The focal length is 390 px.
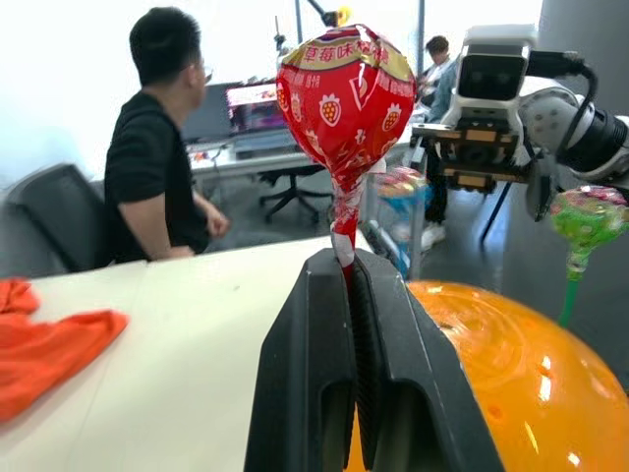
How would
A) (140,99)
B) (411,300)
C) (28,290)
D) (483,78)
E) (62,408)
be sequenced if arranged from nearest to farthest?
(411,300) < (483,78) < (62,408) < (28,290) < (140,99)

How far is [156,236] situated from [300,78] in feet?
2.966

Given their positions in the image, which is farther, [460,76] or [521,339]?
[460,76]

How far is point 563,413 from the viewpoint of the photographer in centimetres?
13.4

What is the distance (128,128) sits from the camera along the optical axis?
0.903 metres

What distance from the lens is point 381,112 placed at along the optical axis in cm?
8.4

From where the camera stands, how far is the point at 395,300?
0.238 feet

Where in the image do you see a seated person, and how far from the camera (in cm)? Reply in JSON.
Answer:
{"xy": [156, 166], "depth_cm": 89.6}

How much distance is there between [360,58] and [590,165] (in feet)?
1.294

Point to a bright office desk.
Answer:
[245,164]

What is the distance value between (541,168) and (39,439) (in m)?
0.550

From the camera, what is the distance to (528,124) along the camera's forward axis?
358mm

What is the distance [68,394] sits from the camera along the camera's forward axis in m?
0.467

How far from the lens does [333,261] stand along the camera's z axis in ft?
0.285

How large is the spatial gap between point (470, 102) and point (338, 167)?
0.246 metres

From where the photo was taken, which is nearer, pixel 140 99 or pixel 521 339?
pixel 521 339

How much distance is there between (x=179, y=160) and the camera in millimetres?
1017

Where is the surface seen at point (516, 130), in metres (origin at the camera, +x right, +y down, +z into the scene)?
(0.152, -0.080, 0.290)

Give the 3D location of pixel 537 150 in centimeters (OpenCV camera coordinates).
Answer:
(17.5, -6.7, 30.4)
